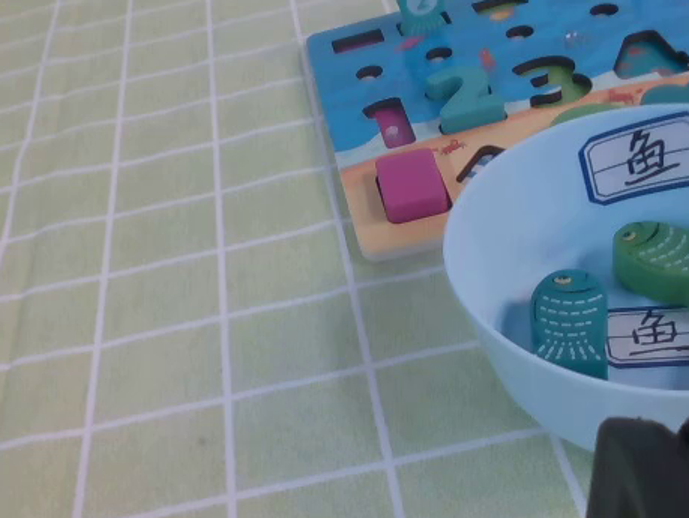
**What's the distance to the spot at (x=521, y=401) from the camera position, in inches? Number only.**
10.1

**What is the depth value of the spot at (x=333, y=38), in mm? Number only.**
461

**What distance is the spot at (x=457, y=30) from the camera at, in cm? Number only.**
44.2

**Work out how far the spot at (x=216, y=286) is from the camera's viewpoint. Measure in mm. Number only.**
342

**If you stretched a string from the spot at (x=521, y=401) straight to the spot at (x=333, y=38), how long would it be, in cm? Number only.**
26.0

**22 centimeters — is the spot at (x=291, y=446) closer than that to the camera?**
nope

